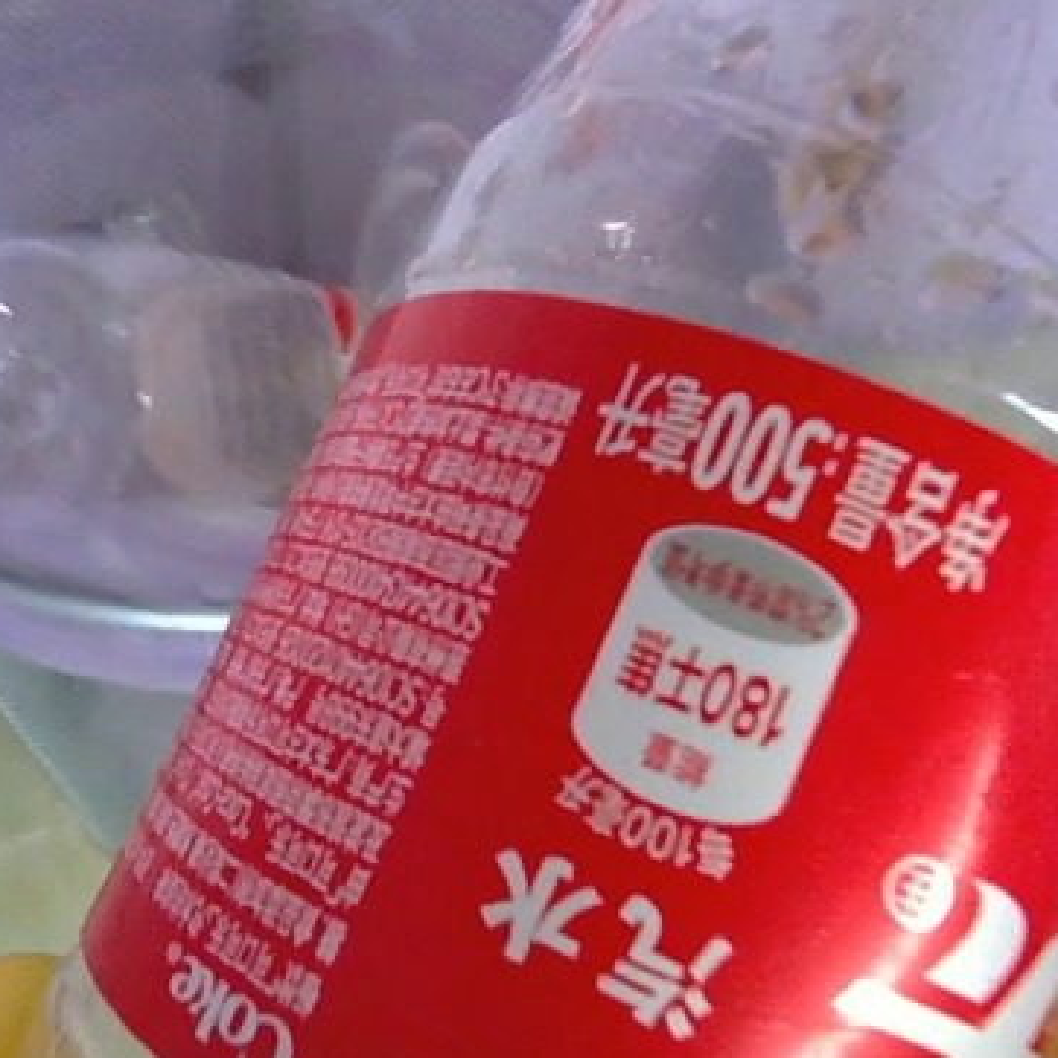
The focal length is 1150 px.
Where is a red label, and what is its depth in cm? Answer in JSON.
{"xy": [610, 872], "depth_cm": 5.8}
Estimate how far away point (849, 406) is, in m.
0.060
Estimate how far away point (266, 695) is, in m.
0.072
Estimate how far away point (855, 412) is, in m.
0.060
